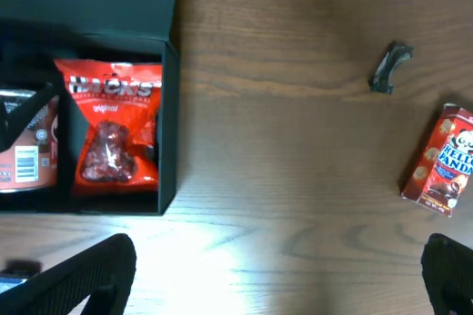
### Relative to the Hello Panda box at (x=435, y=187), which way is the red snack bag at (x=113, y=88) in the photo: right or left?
Left

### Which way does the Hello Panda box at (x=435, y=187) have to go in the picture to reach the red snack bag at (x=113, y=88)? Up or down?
Up

